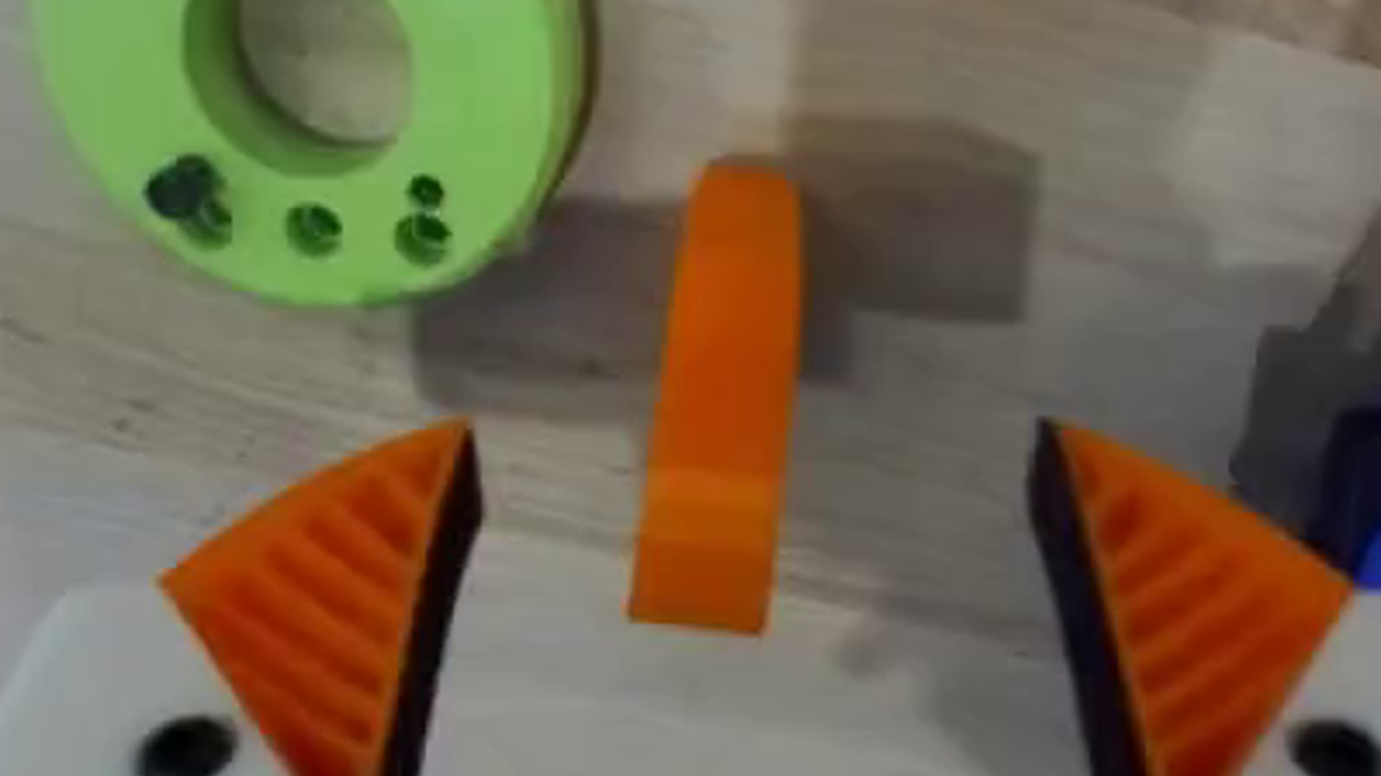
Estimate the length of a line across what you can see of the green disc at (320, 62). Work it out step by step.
Actual size ≈ 8.9 cm
Opposite edges: (43, 62), (583, 62)
Size in the image = 583 − 43 = 540 px
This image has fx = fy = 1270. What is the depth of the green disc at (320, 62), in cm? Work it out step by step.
Depth = focal length × actual size / size in the image = 1270 × 8.9 / 540 = 20.9 cm
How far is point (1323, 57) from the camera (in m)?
0.223
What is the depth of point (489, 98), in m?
0.209
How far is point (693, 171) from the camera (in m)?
0.235
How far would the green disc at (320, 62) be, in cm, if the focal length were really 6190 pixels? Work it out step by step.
Depth = focal length × actual size / size in the image = 6190 × 8.9 / 540 = 102.0 cm
